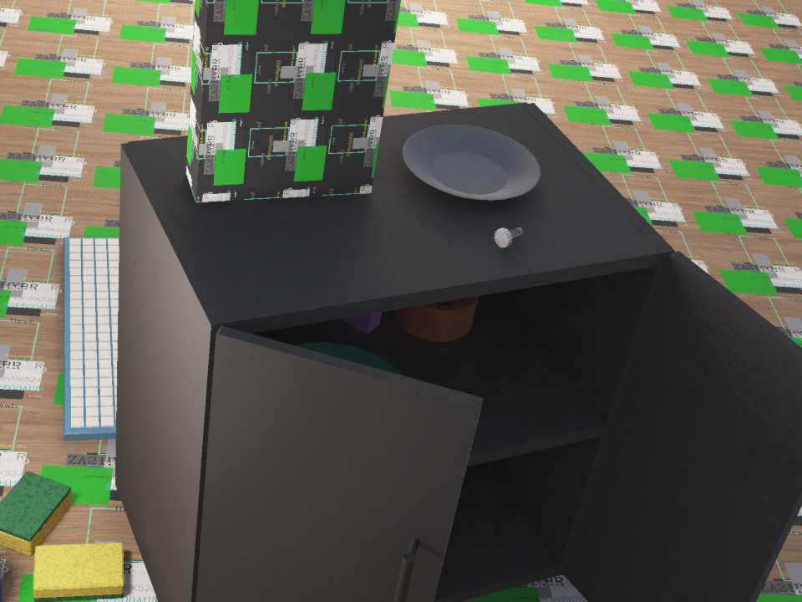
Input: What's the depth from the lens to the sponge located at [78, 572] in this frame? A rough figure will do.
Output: Roughly 1.5 m.
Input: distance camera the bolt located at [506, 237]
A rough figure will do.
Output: 1.3 m.
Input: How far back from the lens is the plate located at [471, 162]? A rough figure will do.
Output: Roughly 1.4 m from the viewpoint.
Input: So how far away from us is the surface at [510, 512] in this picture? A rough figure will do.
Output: Its depth is about 1.7 m.
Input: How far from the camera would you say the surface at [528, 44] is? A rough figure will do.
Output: Estimated at 2.8 m.
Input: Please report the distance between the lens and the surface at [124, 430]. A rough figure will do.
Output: Somewhere near 1.5 m.
